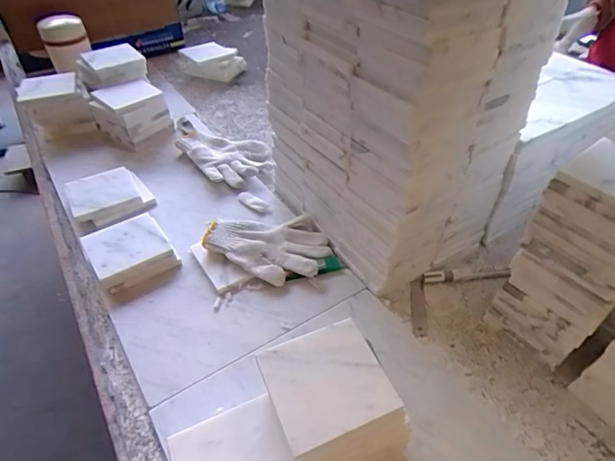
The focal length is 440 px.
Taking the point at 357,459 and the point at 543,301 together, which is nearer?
the point at 357,459

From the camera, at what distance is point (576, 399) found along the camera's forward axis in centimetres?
48.9

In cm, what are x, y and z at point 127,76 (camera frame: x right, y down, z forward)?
(-36.2, -31.2, 90.7)

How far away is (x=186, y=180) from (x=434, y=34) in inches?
21.16

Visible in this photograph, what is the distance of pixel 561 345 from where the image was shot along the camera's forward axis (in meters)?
0.489

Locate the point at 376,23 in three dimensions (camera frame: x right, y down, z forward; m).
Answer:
(0.067, -0.200, 0.423)

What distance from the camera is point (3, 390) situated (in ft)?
4.624

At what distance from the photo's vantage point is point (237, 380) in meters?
0.513

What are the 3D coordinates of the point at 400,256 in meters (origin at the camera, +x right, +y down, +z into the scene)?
(0.123, 0.034, 0.573)

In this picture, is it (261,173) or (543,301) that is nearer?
(543,301)

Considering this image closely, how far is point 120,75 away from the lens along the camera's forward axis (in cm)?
90.3

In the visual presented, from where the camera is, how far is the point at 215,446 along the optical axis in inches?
15.71

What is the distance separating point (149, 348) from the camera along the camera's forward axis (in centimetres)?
54.4

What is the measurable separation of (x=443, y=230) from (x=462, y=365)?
0.179 meters

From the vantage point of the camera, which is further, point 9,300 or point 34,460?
point 9,300

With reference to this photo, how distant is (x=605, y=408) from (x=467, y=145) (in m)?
0.324

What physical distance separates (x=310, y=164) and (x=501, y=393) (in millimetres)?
396

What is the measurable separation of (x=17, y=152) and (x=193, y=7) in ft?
4.466

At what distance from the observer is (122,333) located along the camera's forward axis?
0.559 meters

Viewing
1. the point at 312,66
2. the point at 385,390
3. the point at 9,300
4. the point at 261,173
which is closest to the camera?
the point at 385,390

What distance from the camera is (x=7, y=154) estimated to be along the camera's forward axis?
7.286 ft

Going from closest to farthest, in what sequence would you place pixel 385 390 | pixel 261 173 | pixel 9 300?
pixel 385 390, pixel 261 173, pixel 9 300

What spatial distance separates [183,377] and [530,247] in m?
0.416
